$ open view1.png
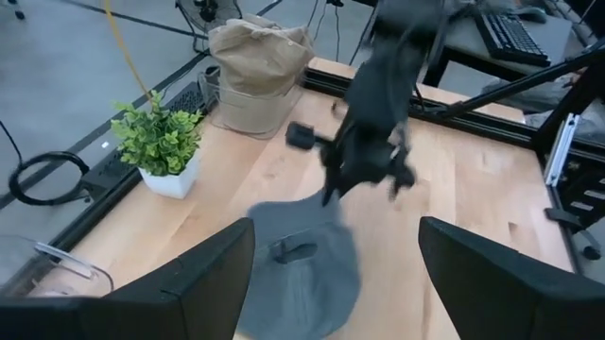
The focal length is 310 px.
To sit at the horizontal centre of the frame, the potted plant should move right.
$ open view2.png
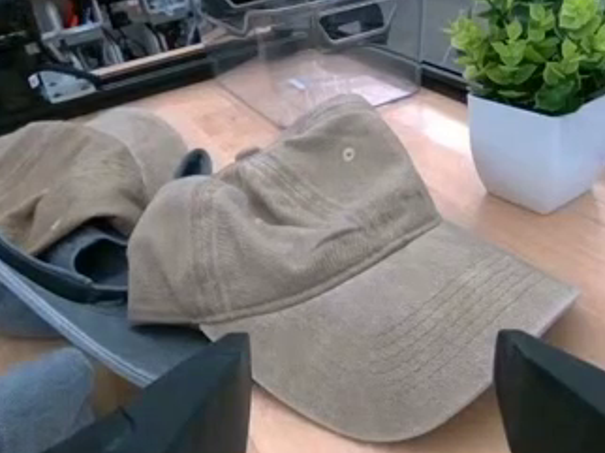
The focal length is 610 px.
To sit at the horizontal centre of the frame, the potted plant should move left.
